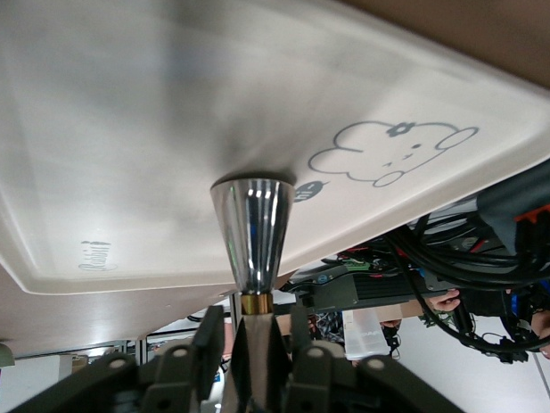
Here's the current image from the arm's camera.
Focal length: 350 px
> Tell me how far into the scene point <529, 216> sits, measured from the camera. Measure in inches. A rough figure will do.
Approximately 10 in
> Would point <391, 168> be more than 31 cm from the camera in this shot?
No
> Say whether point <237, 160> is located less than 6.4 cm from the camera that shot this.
No
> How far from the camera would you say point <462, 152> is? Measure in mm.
Approximately 165 mm
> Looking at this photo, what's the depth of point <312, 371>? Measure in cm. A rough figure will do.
Approximately 11 cm
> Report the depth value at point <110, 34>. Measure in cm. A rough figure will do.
Approximately 8 cm
